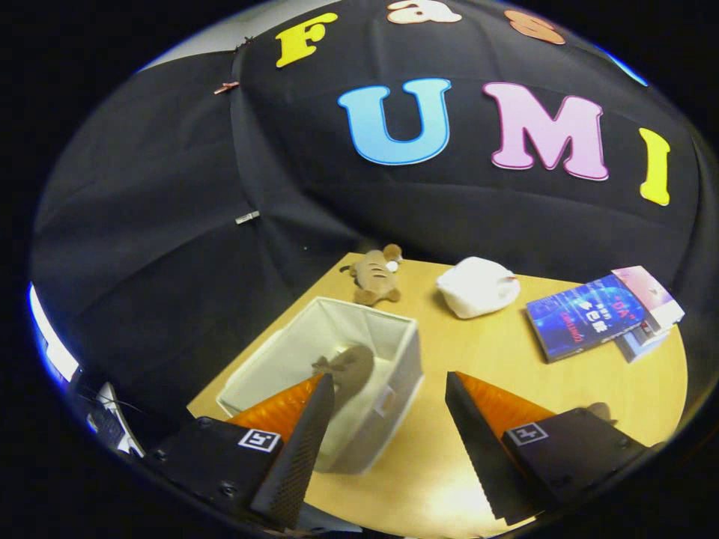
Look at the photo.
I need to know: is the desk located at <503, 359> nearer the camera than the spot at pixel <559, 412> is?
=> Nope
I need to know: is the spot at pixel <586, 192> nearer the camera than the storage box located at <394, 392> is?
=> Nope
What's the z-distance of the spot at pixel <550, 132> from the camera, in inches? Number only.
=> 16
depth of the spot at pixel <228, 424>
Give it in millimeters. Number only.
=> 71
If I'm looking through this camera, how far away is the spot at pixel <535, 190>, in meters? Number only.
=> 0.51
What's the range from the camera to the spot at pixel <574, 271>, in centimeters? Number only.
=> 56
